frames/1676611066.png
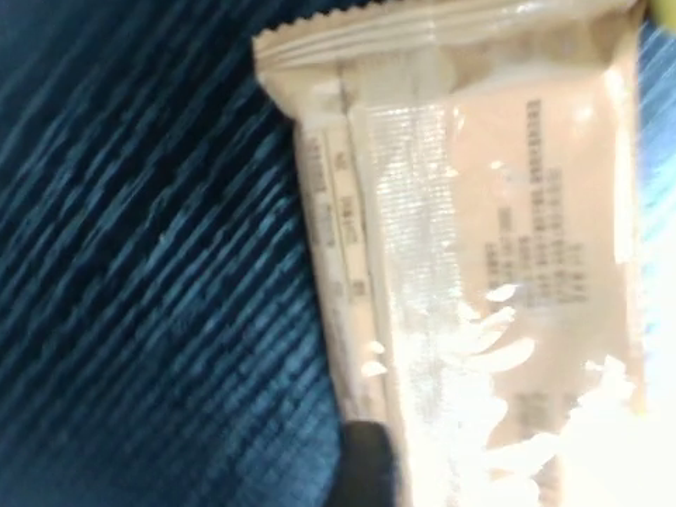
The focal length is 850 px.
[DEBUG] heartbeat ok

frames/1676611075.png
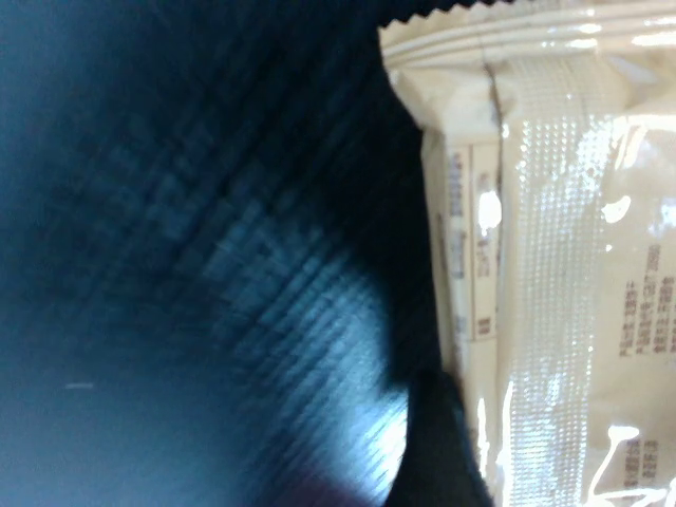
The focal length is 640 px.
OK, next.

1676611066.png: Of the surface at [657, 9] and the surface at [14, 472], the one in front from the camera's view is the surface at [657, 9].
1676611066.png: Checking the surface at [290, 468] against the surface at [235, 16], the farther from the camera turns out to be the surface at [290, 468].
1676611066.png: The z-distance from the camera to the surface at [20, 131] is 0.160 meters.
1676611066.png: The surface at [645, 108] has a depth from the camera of 0.157 meters.
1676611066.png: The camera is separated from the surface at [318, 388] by 0.177 meters.
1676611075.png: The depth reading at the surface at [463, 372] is 0.135 meters.
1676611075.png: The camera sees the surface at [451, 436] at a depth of 0.088 meters.
